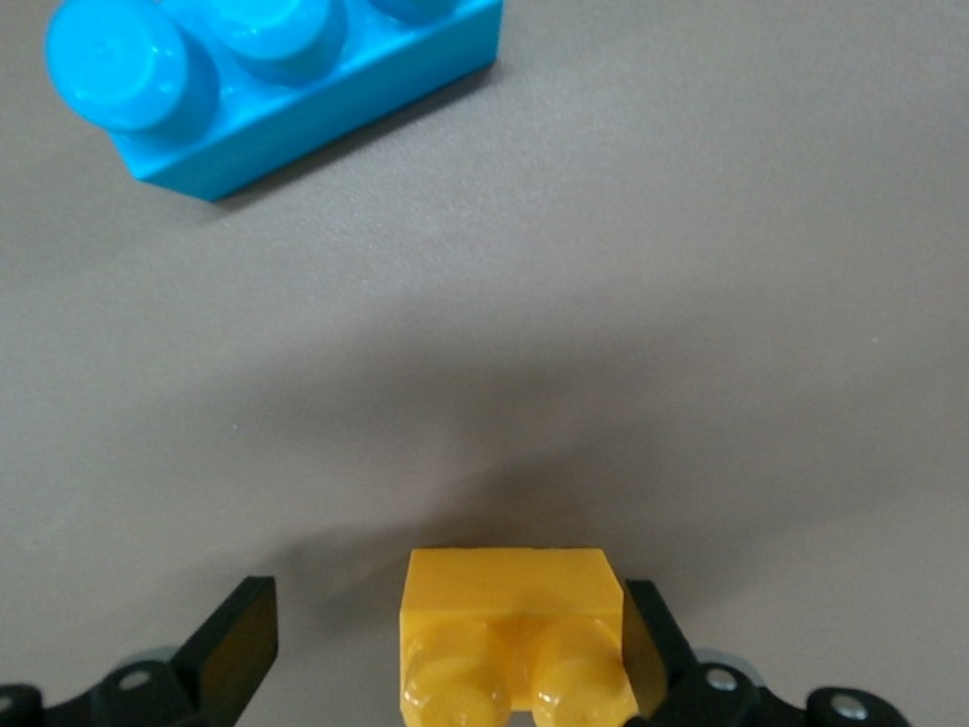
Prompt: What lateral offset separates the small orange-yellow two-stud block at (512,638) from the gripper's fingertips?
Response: 1.6 centimetres to the right

